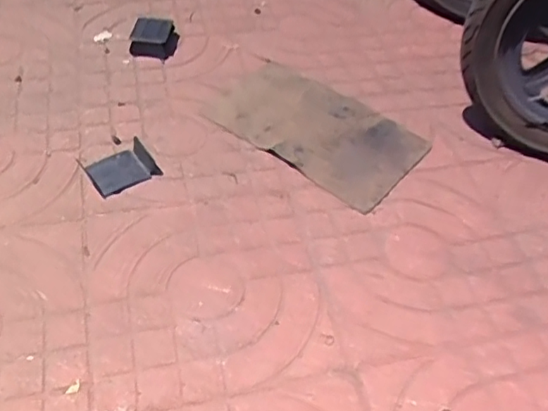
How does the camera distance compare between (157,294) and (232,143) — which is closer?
(157,294)

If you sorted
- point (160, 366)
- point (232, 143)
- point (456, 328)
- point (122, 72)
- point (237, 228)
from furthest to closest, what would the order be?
1. point (122, 72)
2. point (232, 143)
3. point (237, 228)
4. point (456, 328)
5. point (160, 366)

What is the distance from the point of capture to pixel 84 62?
1.03 meters

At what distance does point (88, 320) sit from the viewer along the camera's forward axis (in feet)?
2.25

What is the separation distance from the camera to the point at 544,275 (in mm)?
804

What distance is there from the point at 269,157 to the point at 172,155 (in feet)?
0.50

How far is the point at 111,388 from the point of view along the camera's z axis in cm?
63.4

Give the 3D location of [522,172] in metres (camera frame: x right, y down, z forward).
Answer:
(0.420, -0.055, 0.959)

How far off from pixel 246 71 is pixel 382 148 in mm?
286

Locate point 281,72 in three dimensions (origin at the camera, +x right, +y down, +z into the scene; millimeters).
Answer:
(14, -243, 1038)

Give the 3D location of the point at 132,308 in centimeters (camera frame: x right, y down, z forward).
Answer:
(-17.4, 12.7, 69.9)

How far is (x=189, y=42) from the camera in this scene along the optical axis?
107.3 cm

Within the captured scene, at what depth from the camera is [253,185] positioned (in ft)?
2.79

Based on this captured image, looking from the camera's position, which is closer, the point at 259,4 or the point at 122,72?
the point at 122,72

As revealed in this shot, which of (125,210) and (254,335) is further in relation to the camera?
(125,210)

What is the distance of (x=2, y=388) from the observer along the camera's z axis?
0.62m

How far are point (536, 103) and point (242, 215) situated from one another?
1.738 ft

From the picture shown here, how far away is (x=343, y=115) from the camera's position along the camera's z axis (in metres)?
0.96

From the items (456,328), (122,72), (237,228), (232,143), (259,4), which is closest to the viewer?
(456,328)

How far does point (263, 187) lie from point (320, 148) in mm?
123

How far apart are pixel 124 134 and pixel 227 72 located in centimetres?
22.7

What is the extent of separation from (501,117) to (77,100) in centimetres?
70.4

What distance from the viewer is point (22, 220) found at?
0.78 m
